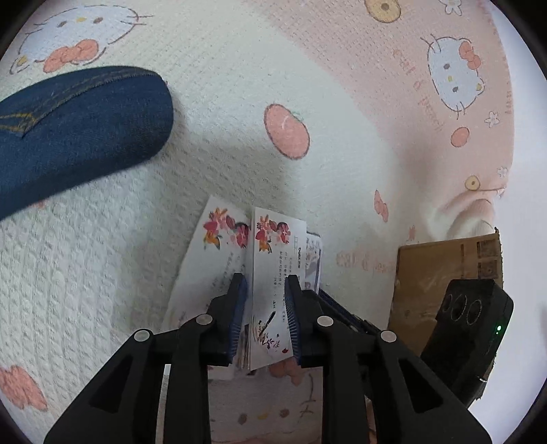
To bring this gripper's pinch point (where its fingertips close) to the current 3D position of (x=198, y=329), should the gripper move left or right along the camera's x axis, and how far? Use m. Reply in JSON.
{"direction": "left", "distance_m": 0.027}

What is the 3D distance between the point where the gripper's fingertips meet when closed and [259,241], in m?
0.027

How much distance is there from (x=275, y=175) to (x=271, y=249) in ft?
0.179

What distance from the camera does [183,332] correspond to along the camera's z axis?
68 mm

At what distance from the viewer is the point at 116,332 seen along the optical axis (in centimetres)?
7.5

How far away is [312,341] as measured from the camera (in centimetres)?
7.1

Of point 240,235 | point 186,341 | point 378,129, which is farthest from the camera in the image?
point 378,129

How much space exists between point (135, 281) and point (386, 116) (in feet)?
1.279

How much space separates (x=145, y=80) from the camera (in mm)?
68

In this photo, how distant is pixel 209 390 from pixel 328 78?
13.80 inches

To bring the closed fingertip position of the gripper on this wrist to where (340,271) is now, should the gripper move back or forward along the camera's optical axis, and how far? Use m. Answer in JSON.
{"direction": "forward", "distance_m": 0.060}

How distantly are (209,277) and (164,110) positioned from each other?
91 millimetres

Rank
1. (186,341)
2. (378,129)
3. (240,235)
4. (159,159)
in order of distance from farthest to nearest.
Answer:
(378,129)
(240,235)
(159,159)
(186,341)

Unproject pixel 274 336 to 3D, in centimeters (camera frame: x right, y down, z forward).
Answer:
(0.3, 7.5, 13.1)

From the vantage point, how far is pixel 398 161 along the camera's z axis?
349 millimetres

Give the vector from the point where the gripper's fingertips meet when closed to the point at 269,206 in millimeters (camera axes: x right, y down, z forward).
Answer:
(0, -49, 15)

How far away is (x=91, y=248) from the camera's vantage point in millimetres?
73

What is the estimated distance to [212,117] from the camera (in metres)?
0.123

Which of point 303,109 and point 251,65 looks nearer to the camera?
point 251,65

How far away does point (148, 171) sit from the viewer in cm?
9.6

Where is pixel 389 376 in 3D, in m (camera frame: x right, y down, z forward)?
(0.038, 0.048, 0.047)

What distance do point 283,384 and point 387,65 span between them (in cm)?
41.3

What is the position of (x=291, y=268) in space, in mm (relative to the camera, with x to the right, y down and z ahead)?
(15, 28, 145)

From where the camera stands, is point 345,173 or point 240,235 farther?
point 345,173

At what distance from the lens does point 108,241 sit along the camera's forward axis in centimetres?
8.0

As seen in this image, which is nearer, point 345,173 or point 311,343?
point 311,343

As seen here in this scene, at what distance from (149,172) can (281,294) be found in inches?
4.39
